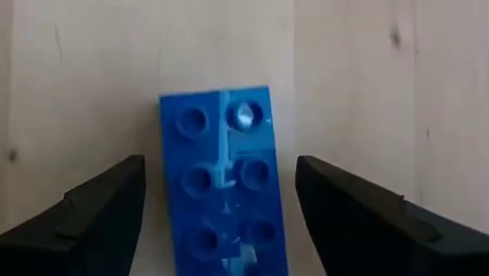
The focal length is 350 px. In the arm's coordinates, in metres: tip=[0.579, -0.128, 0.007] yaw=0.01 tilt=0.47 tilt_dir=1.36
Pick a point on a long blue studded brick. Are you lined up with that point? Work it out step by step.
Long blue studded brick: at (226, 196)
Where the gripper would land: (227, 167)
Gap right in the image ≈ -0.004 m
Gap up in the image ≈ -0.006 m
Image right, in the arm's axes = (cos(yaw), sin(yaw)) = (cos(0.01), sin(0.01)) = (1.000, 0.010)
Image up, in the arm's axes = (-sin(yaw), cos(yaw)) = (-0.010, 1.000)
Move = gap right · image right + gap up · image up = -0.004 · (1.000, 0.010) + (-0.006) · (-0.010, 1.000) = (-0.004, -0.006) m
Goal = tip + move = (0.579, -0.128) + (-0.004, -0.006) = (0.575, -0.134) m
Distance to move = √((-0.004)² + (-0.006)²) = 0.007 m
Lined up (within 0.02 m)? 0.007 < 0.02, so yes
